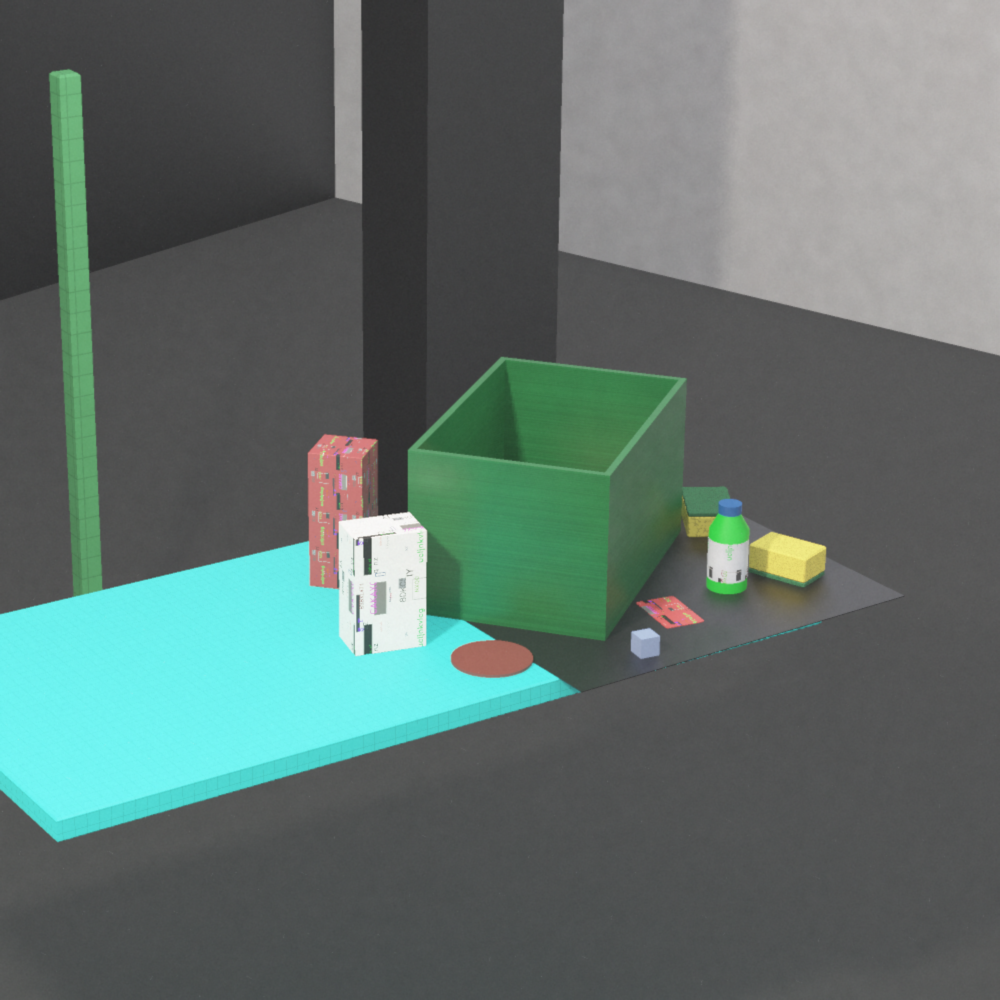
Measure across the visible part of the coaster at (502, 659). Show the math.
Actual size: about 10.0 cm
Endpoints: (450, 659), (532, 659)
Size in pixels = 532 - 450 = 82 px
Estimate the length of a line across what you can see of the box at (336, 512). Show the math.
Actual size: about 9.0 cm
Endpoints: (309, 512), (377, 512)
Size in pixels = 377 - 309 = 68 px
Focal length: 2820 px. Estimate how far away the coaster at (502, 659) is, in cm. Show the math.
Distance from the camera = focal length * actual size / size in pixels = 2820 * 10.0 / 82 = 343.9 cm
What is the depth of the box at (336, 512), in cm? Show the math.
Distance from the camera = focal length * actual size / size in pixels = 2820 * 9.0 / 68 = 373.2 cm
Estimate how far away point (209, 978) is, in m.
4.199
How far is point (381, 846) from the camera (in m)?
4.582
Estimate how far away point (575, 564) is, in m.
3.483
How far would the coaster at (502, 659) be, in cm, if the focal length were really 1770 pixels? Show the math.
Distance from the camera = focal length * actual size / size in pixels = 1770 * 10.0 / 82 = 215.9 cm
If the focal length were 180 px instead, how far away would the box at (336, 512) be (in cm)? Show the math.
Distance from the camera = focal length * actual size / size in pixels = 180 * 9.0 / 68 = 23.8 cm
